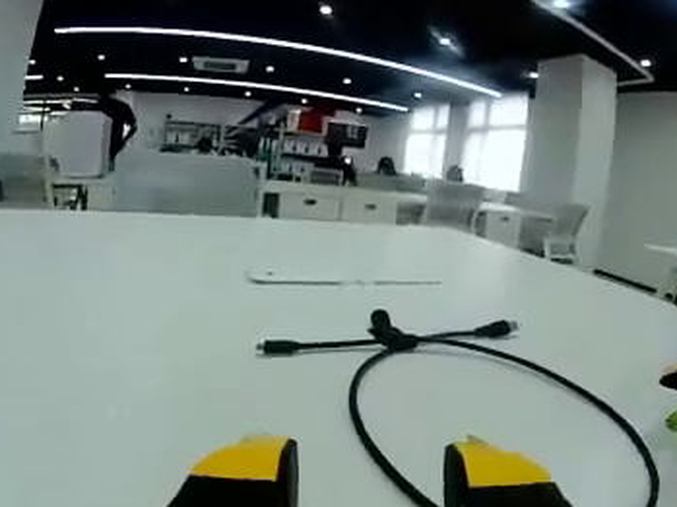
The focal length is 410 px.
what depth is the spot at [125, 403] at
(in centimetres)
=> Looks like 23.9 centimetres.
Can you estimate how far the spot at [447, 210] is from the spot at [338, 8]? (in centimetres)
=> Around 282.4 centimetres.
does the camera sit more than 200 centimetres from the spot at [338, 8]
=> Yes
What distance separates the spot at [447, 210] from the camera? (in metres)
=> 2.829 metres from the camera.
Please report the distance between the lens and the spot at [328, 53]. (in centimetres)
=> Depth: 509.2 centimetres.
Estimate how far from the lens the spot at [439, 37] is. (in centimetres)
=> It's about 444.7 centimetres away.
